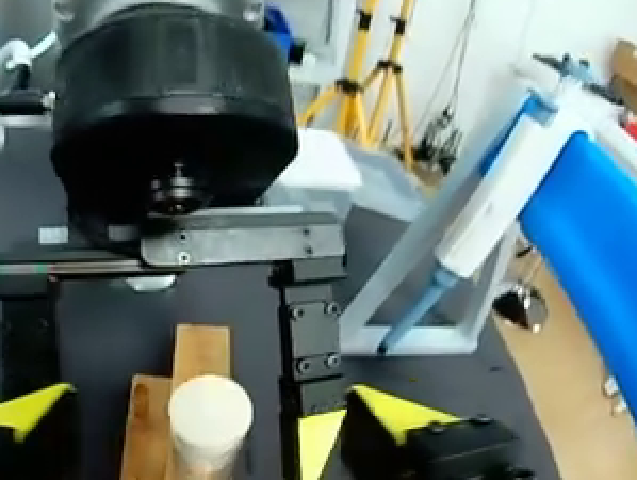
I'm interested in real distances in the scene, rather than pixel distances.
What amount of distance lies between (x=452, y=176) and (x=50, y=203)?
44.3 centimetres

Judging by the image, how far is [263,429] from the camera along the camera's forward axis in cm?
33.2

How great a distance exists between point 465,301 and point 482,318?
93 mm

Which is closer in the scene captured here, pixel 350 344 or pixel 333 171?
pixel 350 344

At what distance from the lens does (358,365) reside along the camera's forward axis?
40.7cm

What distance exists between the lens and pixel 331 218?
170 millimetres

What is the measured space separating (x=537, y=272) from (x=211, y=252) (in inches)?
89.70

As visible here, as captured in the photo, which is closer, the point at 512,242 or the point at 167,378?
the point at 167,378

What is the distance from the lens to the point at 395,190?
616 millimetres

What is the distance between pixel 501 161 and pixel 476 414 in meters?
0.257

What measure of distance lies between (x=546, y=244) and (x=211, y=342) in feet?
0.707

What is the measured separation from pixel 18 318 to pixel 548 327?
2046 mm

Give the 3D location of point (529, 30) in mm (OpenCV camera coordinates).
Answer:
(1378, -1239, 2361)

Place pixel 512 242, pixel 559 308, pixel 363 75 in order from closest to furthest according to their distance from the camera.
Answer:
pixel 512 242 → pixel 559 308 → pixel 363 75

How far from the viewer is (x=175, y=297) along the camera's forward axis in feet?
1.355

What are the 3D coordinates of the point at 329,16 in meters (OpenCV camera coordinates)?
(0.098, -1.100, 2.048)

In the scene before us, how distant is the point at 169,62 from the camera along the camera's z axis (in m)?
0.087

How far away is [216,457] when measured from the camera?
0.407ft

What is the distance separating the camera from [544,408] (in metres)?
1.439

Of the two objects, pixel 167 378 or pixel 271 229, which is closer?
pixel 271 229

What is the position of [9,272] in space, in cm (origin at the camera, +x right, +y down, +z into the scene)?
(-10.5, 1.2, 12.9)

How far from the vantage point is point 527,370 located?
1.567m

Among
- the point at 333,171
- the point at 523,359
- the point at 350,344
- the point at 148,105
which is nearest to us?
the point at 148,105
